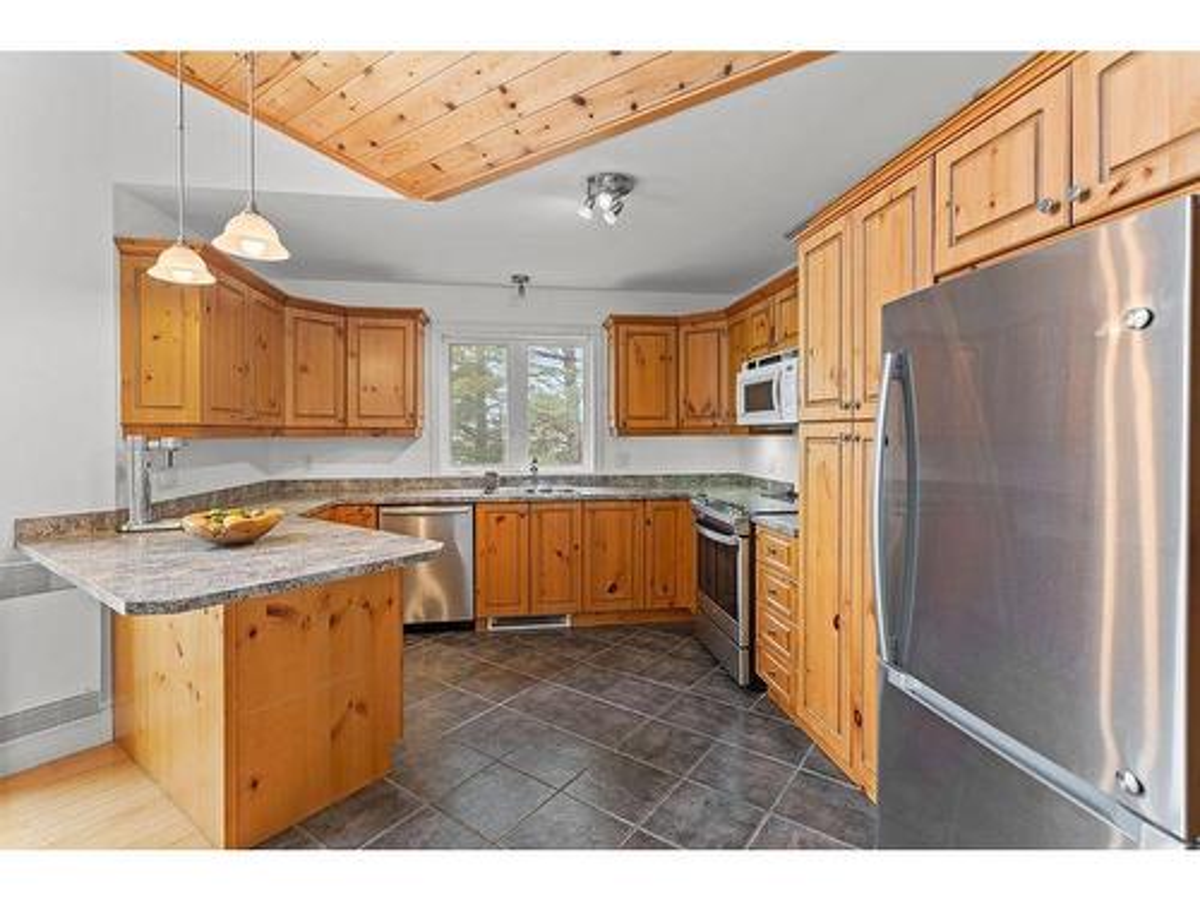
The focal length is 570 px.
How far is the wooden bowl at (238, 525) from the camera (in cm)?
205.1
